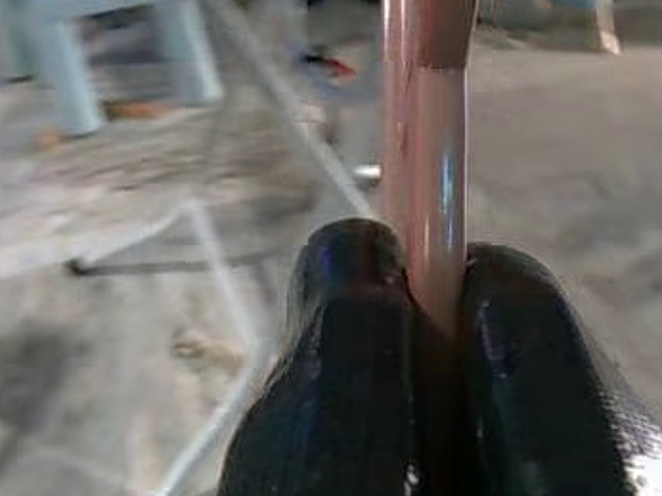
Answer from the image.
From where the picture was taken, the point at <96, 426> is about 1063mm away.
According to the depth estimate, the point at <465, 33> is 83mm from the camera.
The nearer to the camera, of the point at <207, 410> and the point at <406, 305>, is the point at <406, 305>.
